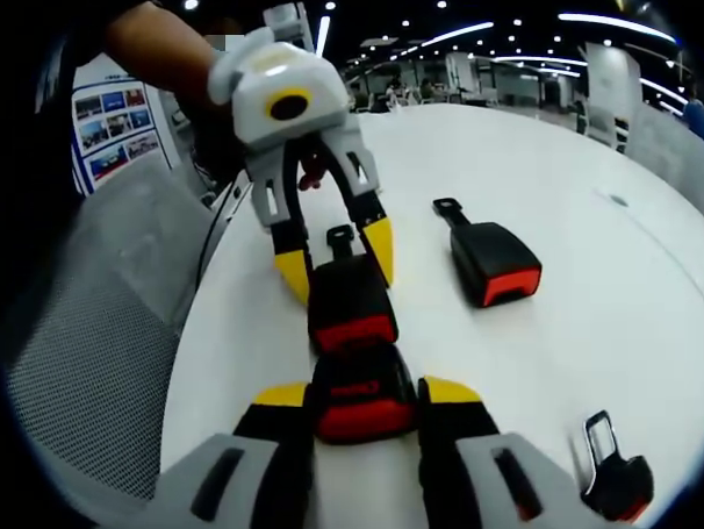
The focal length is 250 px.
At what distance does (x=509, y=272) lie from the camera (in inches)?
5.06

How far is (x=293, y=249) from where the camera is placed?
171mm

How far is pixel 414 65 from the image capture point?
4382 millimetres

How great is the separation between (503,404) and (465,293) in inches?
3.26

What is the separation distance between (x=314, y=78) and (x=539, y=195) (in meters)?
0.30

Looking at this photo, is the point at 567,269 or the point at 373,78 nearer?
the point at 567,269

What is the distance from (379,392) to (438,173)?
0.33m

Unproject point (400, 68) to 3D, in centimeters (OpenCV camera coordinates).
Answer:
(113.5, -485.6, 453.1)

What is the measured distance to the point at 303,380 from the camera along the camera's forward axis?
5.37 inches

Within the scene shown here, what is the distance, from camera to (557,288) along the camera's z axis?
0.451 feet

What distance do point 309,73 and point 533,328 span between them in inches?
7.87

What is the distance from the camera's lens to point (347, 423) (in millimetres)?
95

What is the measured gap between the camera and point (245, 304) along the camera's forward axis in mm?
202

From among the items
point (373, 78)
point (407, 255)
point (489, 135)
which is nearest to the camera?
point (407, 255)

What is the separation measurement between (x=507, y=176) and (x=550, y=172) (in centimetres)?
10.6

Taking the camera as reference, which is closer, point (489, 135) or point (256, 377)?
point (256, 377)

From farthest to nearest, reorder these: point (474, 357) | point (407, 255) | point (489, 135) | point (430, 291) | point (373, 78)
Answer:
1. point (373, 78)
2. point (489, 135)
3. point (407, 255)
4. point (430, 291)
5. point (474, 357)

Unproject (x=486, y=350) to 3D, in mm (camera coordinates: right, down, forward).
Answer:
(79, 50, 123)

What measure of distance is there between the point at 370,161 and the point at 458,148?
368 millimetres

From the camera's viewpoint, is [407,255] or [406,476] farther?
[407,255]

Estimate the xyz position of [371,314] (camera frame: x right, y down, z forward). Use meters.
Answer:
(0.010, 0.026, 0.127)

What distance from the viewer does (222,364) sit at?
15.5 cm

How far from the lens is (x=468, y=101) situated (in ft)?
13.21
